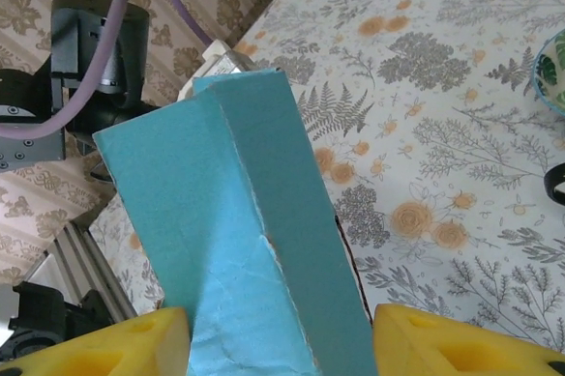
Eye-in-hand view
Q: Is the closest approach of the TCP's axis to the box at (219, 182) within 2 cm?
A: no
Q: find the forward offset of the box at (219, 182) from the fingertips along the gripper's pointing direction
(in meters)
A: The box at (219, 182) is 0.007 m ahead.
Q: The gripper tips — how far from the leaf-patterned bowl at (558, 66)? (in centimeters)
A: 40.1 cm, roughly.
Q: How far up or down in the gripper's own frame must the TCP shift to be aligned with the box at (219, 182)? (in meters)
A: Move 0.035 m up.
